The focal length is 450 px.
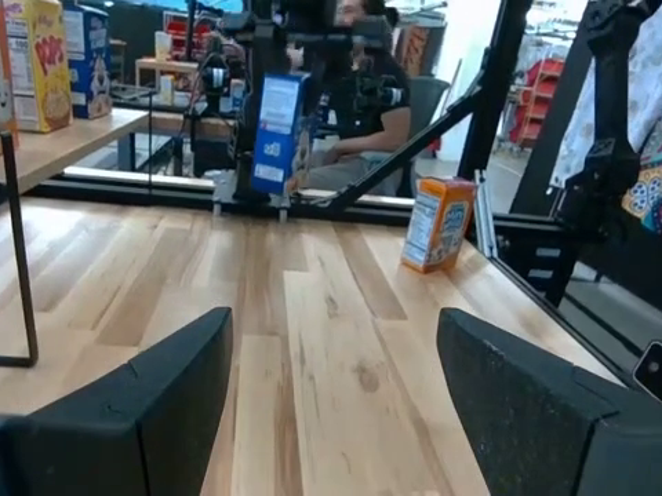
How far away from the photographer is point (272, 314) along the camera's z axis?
45.6 centimetres

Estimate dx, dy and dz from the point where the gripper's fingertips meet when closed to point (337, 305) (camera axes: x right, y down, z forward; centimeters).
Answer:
(0.3, 4.3, 38.6)

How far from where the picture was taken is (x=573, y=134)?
9.868 feet

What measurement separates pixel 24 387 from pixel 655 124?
3.106 metres

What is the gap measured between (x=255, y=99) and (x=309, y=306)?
315 millimetres

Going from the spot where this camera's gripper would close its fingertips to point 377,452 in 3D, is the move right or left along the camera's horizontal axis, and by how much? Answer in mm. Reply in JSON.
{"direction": "right", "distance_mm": 29}

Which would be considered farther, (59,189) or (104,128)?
(59,189)

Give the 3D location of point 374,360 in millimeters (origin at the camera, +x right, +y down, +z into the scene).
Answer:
(39, 103, 412)

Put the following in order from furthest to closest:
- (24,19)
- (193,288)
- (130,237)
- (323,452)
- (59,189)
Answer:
(59,189) > (130,237) > (193,288) > (24,19) > (323,452)

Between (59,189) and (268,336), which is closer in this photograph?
(268,336)

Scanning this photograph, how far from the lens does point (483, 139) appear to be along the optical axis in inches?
29.30

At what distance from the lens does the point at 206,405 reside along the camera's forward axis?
0.083 metres

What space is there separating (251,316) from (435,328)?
0.638 feet

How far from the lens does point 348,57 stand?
46.9cm

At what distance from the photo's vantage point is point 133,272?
19.45 inches

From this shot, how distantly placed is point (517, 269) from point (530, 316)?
1.044ft

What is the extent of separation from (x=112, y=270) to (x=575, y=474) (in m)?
0.512

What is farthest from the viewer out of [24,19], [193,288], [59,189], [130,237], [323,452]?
[59,189]

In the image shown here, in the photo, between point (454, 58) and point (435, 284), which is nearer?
point (435, 284)

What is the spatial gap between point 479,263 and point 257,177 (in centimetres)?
37.1

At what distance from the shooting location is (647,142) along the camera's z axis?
8.618ft

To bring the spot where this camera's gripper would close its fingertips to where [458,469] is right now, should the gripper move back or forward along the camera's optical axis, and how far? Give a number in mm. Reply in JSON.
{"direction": "forward", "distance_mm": 200}

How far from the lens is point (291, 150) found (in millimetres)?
462

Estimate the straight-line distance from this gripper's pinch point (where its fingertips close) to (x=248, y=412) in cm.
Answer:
24.7

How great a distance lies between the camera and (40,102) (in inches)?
16.09

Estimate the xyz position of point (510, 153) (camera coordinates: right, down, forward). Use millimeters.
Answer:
(2021, -1067, 5184)

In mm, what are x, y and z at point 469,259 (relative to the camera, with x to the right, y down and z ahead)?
(207, 18, 687)
